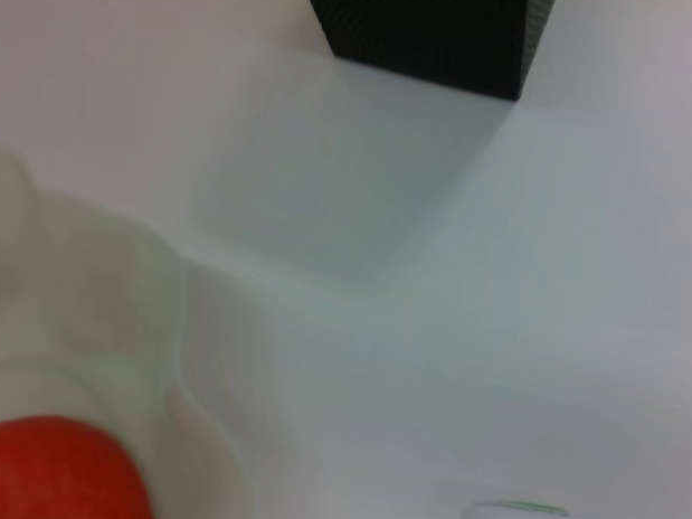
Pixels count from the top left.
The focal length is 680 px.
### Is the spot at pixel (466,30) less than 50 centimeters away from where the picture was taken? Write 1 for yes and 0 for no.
1

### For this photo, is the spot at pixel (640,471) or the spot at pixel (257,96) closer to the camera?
spot at pixel (640,471)

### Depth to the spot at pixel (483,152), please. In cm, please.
24.3

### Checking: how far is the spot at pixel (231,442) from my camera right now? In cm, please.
23.8

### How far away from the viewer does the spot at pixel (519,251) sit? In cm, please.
23.2

